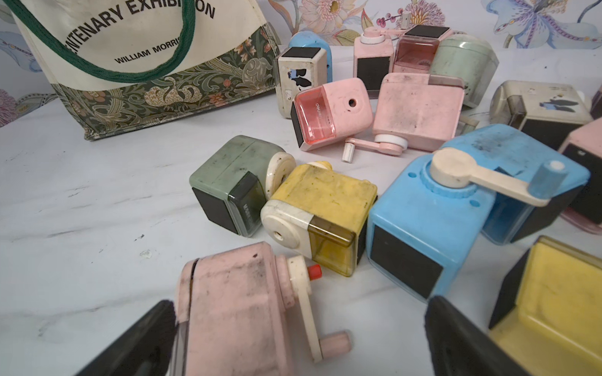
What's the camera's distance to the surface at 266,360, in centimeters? 12.8 centimeters
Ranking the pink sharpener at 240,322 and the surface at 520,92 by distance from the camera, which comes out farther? The surface at 520,92
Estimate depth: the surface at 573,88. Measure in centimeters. 25.8 centimeters
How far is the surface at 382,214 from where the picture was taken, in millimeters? 165 millimeters
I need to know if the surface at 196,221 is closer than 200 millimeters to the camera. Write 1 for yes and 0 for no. 0
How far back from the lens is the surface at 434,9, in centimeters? 46.9 centimeters
